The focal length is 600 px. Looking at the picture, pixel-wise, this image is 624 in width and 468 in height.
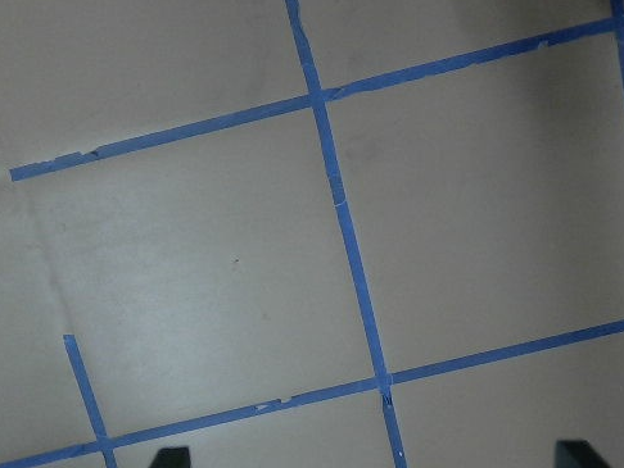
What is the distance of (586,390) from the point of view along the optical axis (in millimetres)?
498

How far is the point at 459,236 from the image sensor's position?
0.478 metres

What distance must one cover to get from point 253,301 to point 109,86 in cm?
20.2

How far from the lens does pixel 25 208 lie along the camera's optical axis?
0.481 m

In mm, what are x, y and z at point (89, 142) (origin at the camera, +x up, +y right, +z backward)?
(71, -174, -471)

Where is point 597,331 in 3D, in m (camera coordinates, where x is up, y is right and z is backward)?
(-0.081, 0.237, -0.489)

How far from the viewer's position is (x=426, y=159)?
46.8 cm

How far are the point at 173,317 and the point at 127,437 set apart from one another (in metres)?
0.117

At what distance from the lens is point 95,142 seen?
471mm

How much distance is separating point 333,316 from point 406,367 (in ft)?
0.250

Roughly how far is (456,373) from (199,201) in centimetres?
25.5

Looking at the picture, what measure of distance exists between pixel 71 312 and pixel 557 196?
40.5 cm

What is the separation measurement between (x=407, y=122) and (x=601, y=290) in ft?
0.693

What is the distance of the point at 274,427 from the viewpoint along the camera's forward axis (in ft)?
1.671

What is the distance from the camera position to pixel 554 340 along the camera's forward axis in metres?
0.491

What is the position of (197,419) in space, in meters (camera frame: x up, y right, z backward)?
(-0.159, -0.098, -0.510)

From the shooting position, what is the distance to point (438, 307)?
0.488 m

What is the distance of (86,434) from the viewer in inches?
20.22
